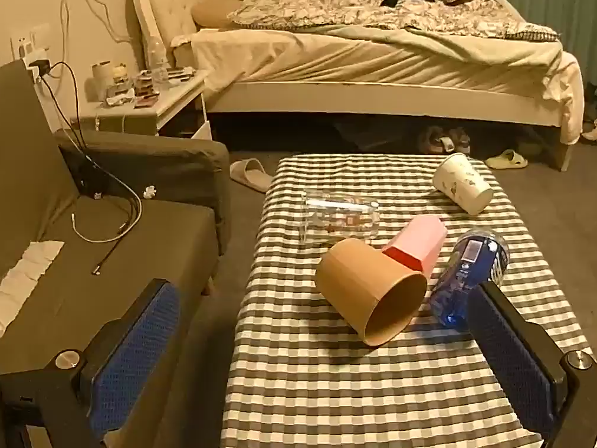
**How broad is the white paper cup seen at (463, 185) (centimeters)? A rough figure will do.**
6

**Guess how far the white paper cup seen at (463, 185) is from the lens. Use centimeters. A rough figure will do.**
51

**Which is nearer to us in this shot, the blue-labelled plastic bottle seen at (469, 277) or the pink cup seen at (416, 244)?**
blue-labelled plastic bottle

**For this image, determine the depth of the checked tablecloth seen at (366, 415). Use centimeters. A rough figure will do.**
28

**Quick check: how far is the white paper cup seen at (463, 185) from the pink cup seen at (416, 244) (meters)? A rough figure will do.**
0.18

